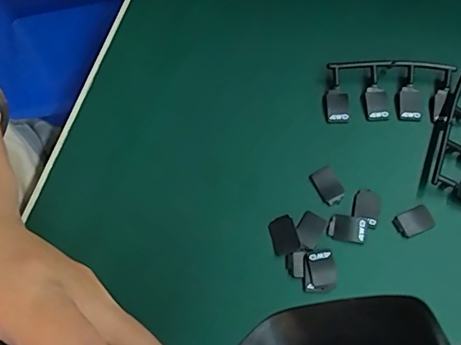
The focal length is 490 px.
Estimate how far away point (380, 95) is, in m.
0.232
